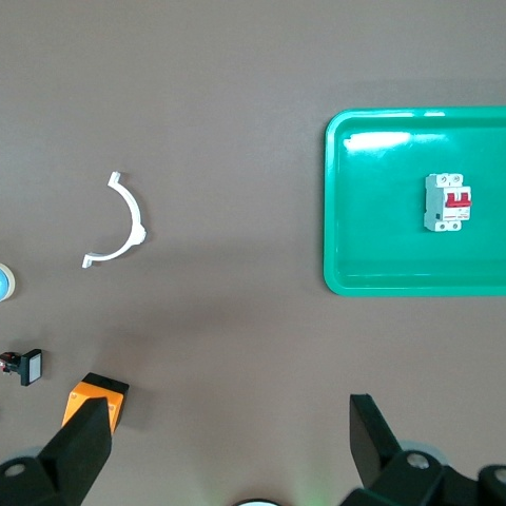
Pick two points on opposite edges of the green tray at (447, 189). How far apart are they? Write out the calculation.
True span ≈ 26.3 cm
Opposite edges: (447, 108), (447, 295)
Apparent span = 295 − 108 = 187 px
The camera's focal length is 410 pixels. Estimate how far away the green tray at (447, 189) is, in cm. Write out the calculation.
Depth = focal length × true span ÷ apparent span = 410 × 26.3 ÷ 187 = 57.7 cm
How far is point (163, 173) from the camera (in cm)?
60.0
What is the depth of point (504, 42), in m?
0.55
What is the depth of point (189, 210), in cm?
60.9
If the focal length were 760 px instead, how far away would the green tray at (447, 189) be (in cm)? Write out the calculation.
Depth = focal length × true span ÷ apparent span = 760 × 26.3 ÷ 187 = 106.9 cm
